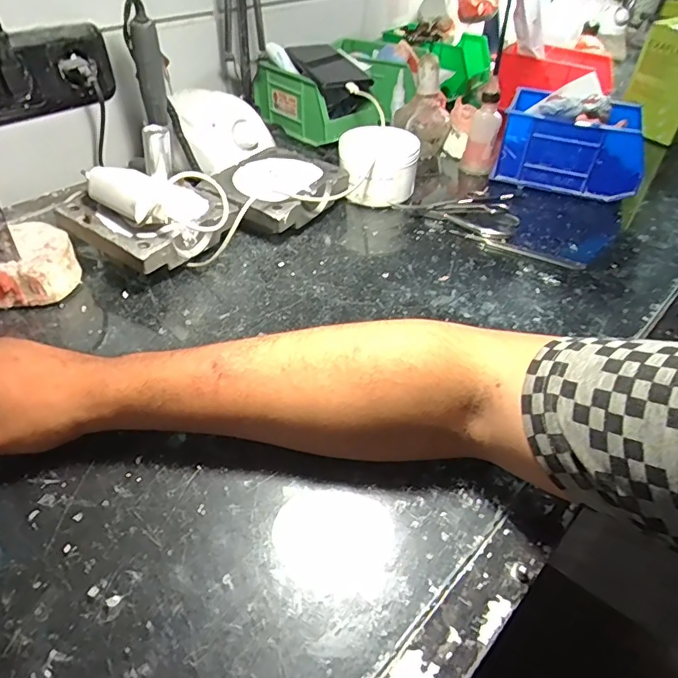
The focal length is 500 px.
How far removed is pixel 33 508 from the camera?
0.305 metres

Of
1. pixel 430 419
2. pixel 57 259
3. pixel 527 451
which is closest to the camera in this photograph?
pixel 527 451

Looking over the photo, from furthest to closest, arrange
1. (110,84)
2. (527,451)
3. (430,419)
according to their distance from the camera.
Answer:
(110,84) > (430,419) > (527,451)

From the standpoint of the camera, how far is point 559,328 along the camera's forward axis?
0.434 meters

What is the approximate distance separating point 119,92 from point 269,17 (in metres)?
0.555

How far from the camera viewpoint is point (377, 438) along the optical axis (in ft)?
1.010

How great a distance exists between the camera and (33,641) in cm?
25.3

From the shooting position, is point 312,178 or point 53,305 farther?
point 312,178

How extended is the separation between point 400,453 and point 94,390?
196mm

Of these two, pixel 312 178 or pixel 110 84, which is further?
pixel 110 84

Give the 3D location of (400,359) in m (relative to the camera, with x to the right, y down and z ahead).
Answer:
(0.037, 0.012, 0.298)

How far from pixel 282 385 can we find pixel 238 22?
531mm

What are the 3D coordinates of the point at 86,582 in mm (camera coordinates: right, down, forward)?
(-138, 133, 274)

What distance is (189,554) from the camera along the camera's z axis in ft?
0.942

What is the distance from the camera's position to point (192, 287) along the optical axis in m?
0.471

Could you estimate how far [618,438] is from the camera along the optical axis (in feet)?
0.759

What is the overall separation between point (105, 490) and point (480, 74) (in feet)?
2.833

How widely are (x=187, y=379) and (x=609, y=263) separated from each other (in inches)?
16.57

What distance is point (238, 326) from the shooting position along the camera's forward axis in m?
0.431

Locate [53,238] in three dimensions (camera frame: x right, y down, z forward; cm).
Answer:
(-25.8, -9.1, 45.2)

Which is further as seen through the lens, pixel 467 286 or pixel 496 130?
pixel 496 130

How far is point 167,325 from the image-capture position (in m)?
0.427

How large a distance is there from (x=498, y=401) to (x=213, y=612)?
0.192 metres
